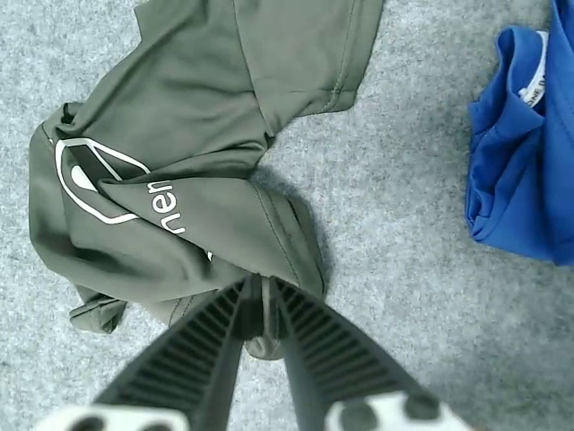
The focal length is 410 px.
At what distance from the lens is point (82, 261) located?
0.217m

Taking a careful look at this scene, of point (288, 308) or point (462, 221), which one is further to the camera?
point (462, 221)

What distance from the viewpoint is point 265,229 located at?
0.659 ft

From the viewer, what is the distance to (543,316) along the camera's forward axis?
0.726ft

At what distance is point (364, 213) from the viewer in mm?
222

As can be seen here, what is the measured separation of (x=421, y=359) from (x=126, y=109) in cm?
21.0

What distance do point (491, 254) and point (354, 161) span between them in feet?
0.290

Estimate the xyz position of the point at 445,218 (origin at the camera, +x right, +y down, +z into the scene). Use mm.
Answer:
(89, 4, 219)

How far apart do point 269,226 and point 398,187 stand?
0.074 metres

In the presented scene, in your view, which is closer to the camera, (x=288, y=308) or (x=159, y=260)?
(x=288, y=308)

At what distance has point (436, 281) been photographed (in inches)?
8.73

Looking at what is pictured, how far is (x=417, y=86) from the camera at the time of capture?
212 millimetres

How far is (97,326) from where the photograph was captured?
0.741 feet

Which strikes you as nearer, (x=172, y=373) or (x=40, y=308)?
(x=172, y=373)

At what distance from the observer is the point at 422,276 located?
222 mm

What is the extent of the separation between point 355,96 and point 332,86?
0.015 meters

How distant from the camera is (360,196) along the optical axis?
0.222 m

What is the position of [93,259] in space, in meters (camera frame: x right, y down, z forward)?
(-0.099, 0.025, 0.218)

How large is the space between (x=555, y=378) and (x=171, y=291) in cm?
21.2

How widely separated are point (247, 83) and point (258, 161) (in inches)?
1.62

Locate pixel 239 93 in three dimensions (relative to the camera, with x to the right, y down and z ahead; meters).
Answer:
(-0.021, -0.061, 0.213)
